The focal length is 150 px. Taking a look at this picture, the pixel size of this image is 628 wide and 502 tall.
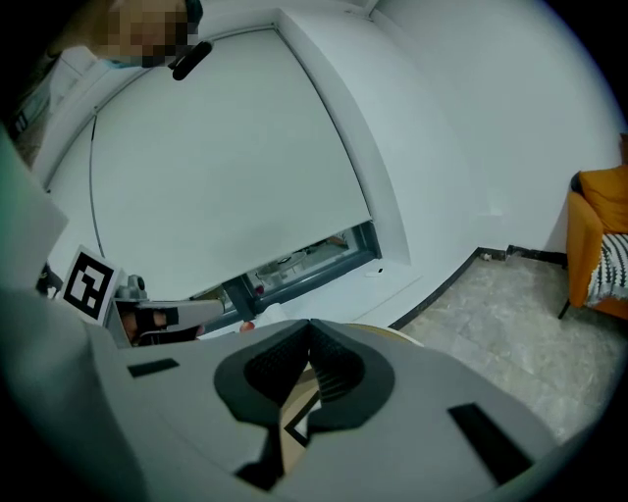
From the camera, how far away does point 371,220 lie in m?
0.850

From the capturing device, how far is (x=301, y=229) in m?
0.728

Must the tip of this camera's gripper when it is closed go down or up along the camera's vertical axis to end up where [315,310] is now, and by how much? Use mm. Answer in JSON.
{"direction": "down", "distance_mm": 249}

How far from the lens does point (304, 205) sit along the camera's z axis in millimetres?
718

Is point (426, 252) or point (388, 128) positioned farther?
point (426, 252)

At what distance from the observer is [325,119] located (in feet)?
2.249

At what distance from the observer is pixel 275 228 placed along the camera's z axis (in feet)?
2.287

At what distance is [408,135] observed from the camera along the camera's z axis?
0.600 metres

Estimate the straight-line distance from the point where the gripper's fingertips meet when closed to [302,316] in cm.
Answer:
63.5

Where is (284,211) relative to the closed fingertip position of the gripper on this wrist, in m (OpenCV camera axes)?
(-0.137, -0.234, 0.591)

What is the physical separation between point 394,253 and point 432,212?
1.053 feet

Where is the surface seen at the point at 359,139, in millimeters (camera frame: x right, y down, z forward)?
(233, -554, 635)

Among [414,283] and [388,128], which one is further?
[414,283]

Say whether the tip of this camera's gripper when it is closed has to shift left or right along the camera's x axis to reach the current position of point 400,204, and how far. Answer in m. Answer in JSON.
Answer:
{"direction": "right", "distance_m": 0.421}

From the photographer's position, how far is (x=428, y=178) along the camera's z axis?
0.659 meters

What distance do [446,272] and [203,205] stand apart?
1.495 metres

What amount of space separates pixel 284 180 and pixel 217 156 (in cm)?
36.7

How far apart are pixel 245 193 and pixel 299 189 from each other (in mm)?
262

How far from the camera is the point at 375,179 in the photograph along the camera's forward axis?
68.4 centimetres

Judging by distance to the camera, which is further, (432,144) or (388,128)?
(432,144)

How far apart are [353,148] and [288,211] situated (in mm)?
498

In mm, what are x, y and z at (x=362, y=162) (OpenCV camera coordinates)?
(259, -460, 702)

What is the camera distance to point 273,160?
655 mm

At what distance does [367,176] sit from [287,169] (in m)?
0.418

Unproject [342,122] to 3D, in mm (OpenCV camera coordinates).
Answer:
(160, -697, 660)
